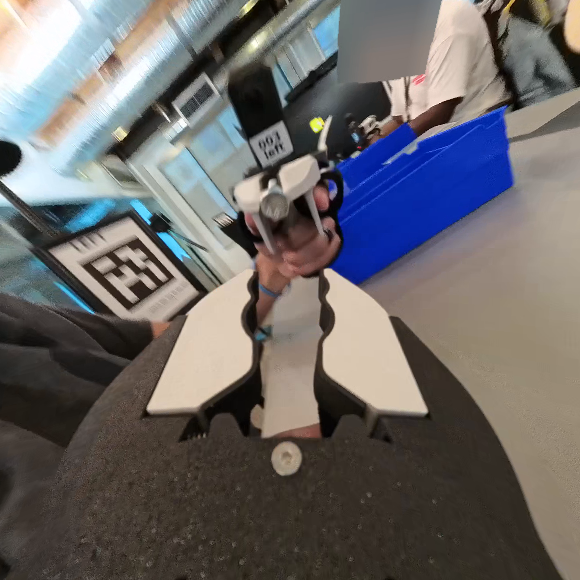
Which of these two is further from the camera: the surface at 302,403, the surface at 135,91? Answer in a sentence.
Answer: Comparing how far the surface at 302,403 and the surface at 135,91 are from the camera, the farther is the surface at 135,91.
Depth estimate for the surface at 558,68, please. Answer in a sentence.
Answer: The surface at 558,68 is at a depth of 0.87 metres.
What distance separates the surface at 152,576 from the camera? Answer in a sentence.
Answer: Seen from the camera, the surface at 152,576 lies at a depth of 0.04 metres.
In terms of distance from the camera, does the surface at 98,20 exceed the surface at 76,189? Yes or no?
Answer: No
